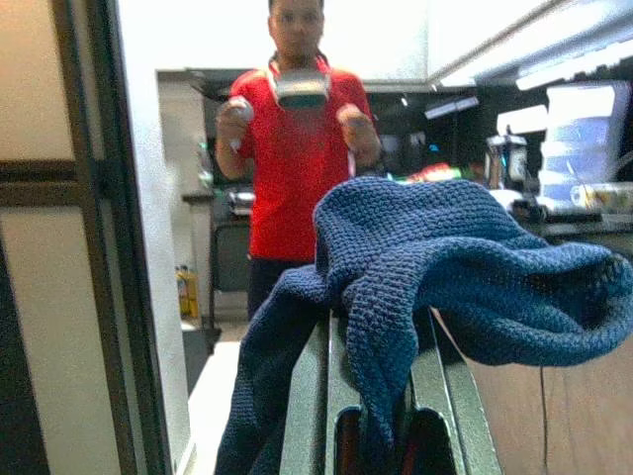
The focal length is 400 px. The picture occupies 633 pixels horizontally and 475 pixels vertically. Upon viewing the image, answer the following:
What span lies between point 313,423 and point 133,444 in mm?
1024

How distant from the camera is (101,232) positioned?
809 mm

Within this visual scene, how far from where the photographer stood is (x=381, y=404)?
0.068 meters

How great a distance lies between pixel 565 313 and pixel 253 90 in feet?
3.737

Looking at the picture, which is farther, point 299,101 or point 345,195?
point 299,101

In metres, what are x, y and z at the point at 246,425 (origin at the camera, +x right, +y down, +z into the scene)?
(-0.020, 0.052, 0.112)

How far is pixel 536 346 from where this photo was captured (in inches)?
2.96

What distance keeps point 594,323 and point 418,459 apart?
0.046 meters

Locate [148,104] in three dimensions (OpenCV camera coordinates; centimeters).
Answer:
(-41.3, -32.0, 97.3)

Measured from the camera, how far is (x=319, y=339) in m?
0.085

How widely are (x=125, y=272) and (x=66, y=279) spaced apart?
11.0 cm

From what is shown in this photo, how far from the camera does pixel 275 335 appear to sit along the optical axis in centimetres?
11.0

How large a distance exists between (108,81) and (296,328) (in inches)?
35.15

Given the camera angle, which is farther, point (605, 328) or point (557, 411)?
point (557, 411)

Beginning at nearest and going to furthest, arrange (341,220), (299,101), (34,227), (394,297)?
(394,297)
(341,220)
(34,227)
(299,101)

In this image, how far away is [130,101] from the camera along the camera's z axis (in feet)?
2.817

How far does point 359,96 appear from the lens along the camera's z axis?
1.155 metres

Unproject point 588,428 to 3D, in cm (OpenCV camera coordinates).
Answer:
(52.0, 37.1, 78.4)

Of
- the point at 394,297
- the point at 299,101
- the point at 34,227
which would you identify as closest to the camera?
the point at 394,297

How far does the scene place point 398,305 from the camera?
6.8 cm

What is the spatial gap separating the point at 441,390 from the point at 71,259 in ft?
3.059

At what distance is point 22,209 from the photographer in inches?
31.79
